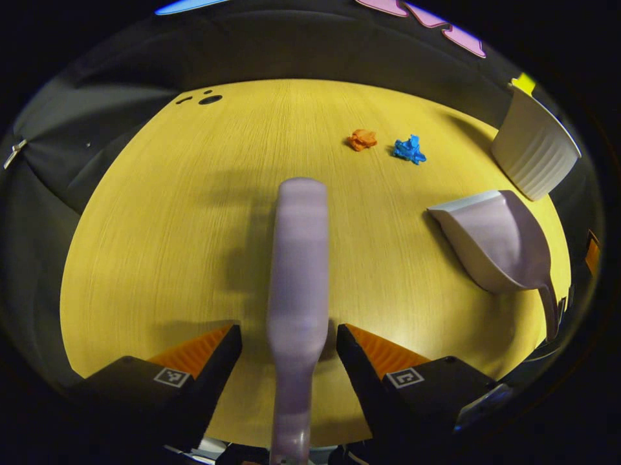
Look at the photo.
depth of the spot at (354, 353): 10.6 centimetres
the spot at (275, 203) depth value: 20.0 centimetres
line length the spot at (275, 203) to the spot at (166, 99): 51.9 centimetres
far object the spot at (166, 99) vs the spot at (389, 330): The spot at (166, 99)
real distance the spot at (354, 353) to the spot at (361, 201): 16.1 centimetres
